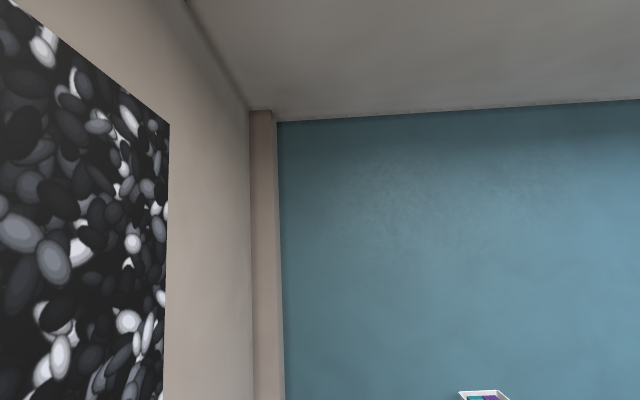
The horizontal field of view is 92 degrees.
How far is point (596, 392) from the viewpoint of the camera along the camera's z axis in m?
1.657

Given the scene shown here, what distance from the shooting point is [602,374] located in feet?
5.478

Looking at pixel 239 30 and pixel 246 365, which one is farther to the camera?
pixel 246 365

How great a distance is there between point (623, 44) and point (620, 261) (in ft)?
3.837

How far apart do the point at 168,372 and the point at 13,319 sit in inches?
19.71

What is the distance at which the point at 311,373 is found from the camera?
67.63 inches

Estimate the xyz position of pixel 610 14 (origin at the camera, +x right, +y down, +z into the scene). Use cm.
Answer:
(109.1, -69.7, 116.3)

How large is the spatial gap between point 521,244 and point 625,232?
1.960 ft

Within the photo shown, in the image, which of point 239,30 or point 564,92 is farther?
point 564,92

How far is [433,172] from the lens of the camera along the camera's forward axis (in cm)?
187.6

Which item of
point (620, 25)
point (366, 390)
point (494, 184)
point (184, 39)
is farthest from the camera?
point (494, 184)

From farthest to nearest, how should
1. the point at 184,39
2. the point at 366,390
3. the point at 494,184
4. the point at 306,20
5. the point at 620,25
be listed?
the point at 494,184 > the point at 366,390 > the point at 620,25 > the point at 306,20 > the point at 184,39

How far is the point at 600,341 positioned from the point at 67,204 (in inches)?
94.53

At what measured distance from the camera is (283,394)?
65.12 inches

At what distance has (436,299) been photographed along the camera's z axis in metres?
1.759

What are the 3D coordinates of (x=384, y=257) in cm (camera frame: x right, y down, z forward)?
(37.6, 33.5, 180.5)

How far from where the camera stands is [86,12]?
0.571 metres

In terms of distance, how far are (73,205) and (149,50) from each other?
0.495 metres

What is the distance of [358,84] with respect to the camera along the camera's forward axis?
156.4cm

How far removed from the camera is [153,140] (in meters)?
0.698

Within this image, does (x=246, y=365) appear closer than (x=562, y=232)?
Yes

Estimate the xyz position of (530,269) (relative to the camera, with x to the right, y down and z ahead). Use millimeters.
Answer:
(1201, 397, 1768)

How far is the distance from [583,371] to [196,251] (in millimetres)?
2088
